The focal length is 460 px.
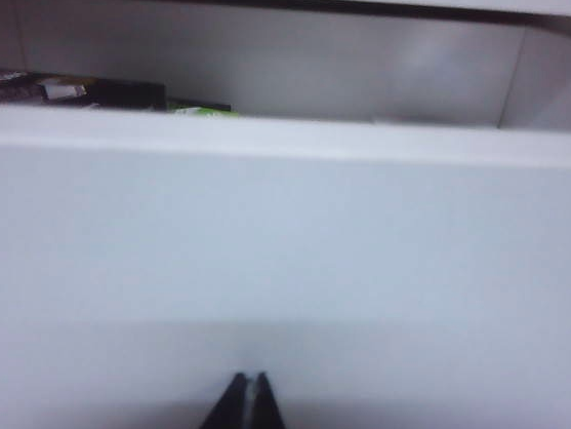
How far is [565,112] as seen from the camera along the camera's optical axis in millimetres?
379

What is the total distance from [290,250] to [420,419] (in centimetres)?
5.4

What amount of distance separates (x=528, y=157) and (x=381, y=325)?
1.65 inches

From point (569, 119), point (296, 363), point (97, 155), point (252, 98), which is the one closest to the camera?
point (97, 155)

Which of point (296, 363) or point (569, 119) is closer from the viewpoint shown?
point (296, 363)

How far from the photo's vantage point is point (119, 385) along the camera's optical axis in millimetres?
94

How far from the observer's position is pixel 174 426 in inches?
3.88

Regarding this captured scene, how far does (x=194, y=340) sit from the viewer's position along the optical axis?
9.1 cm

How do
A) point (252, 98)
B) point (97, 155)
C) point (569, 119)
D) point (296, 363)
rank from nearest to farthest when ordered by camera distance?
point (97, 155) → point (296, 363) → point (569, 119) → point (252, 98)

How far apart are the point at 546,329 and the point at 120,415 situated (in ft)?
0.294

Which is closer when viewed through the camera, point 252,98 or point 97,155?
point 97,155

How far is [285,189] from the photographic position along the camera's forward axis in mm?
80

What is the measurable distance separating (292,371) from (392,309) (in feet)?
0.079

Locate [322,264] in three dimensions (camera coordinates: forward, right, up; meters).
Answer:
(0.086, 0.007, -0.009)

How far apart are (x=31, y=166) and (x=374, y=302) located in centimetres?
6.5

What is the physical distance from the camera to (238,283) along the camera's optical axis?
8.7cm

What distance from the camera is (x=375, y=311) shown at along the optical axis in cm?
9.2

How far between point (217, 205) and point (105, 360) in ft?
0.128

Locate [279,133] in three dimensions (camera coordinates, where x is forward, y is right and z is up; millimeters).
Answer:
(80, -1, 14)

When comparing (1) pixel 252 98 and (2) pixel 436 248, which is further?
(1) pixel 252 98

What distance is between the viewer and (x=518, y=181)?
0.083 meters

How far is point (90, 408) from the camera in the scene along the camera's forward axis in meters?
0.096

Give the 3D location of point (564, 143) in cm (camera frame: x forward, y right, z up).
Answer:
(8.4, 5.1, 1.3)
